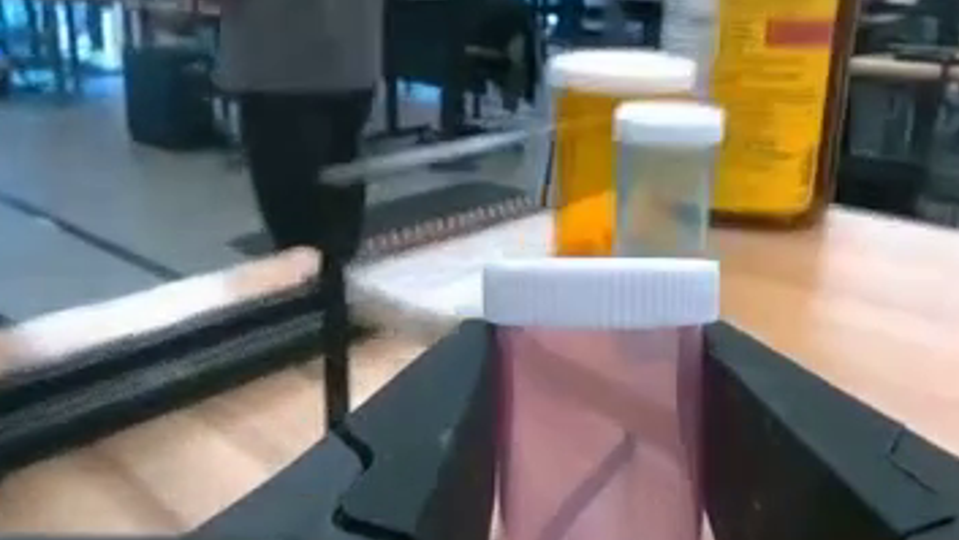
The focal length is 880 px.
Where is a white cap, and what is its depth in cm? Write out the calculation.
Pixel: (599, 288)
Edges: (482, 294), (718, 294)
Span in the image = 718 − 482 = 236 px
Real span ≈ 2.7 cm
Depth = focal length × real span / span in the image = 880 × 2.7 / 236 = 10.1 cm
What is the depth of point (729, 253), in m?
0.31
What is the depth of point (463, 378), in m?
0.09
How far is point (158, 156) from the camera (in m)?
4.79
